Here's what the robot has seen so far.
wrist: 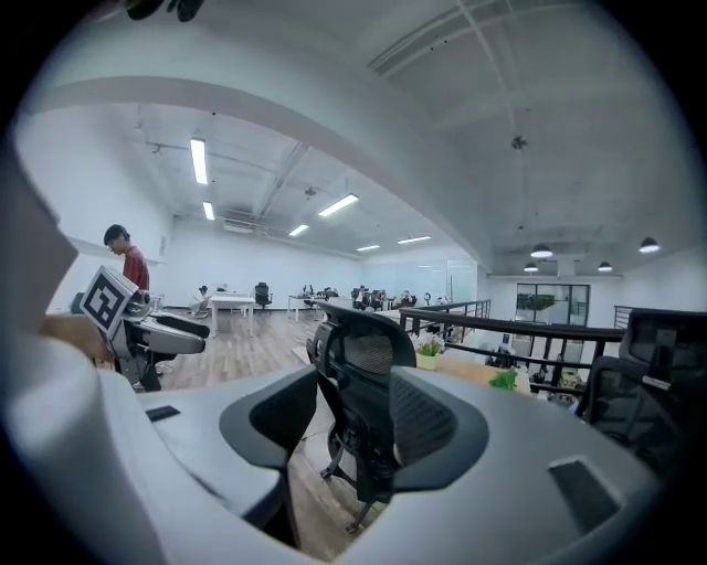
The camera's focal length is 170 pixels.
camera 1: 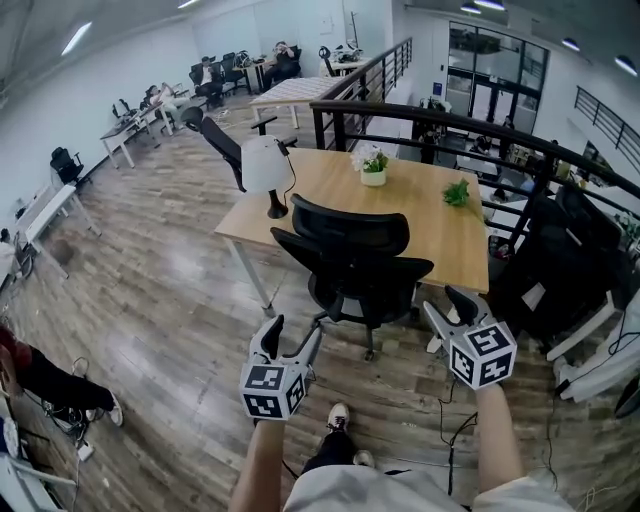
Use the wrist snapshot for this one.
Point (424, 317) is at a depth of 4.2 feet.
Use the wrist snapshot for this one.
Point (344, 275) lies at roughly 21.9 feet from the camera.
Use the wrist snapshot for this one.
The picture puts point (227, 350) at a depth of 6.9 feet.
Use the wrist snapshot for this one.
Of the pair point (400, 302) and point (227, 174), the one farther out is point (400, 302).
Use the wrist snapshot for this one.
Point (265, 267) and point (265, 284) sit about 1.8 feet from each other.
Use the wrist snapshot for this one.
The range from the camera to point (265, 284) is 17.1 feet.
